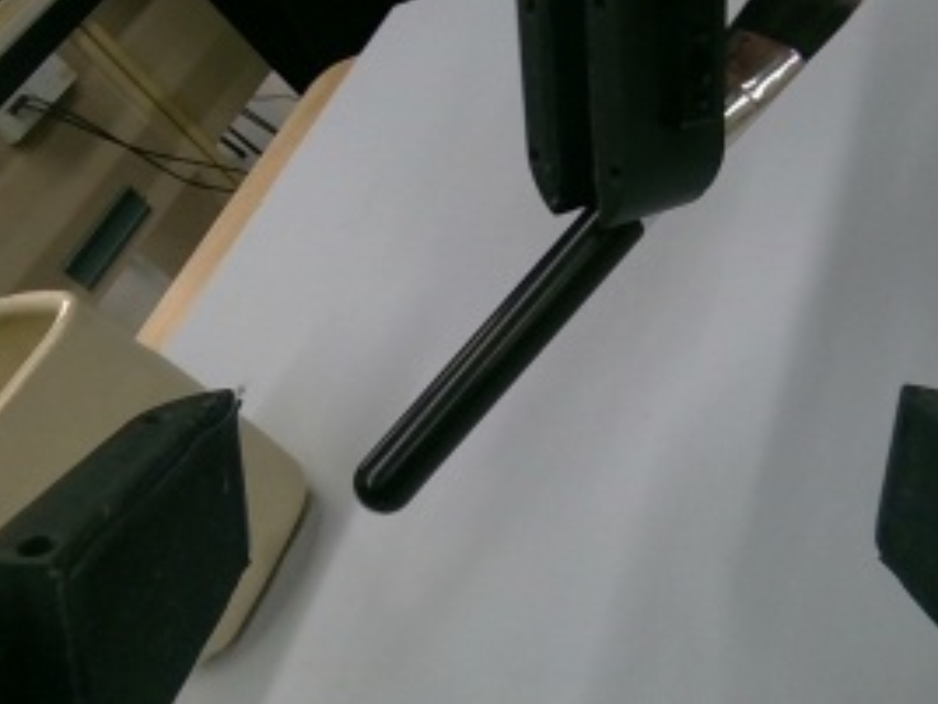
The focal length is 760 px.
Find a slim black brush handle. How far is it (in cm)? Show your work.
Pixel: (589, 250)
Edge pixels: (474, 339), (516, 376)
Apparent span = √((516 − 474)² + (376 − 339)²) = 56 px
True span ≈ 1.0 cm
Depth = focal length × true span ÷ apparent span = 760 × 1.0 ÷ 56 = 13.6 cm
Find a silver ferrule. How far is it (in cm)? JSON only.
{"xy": [764, 64], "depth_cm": 14.3}
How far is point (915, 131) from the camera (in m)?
0.221
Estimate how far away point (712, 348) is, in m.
0.217
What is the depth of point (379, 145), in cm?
42.0
